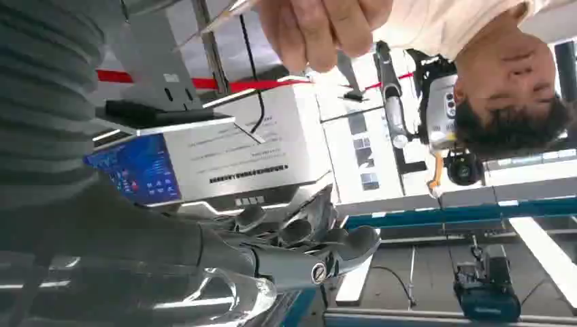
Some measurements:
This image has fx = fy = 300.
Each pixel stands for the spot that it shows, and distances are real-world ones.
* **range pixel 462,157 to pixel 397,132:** 40 cm
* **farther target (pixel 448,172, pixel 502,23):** Pixel 448,172
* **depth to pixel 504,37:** 56 cm
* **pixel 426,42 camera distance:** 63 cm
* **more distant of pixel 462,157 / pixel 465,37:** Pixel 462,157
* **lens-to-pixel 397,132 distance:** 167 cm
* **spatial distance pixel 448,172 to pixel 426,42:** 129 cm
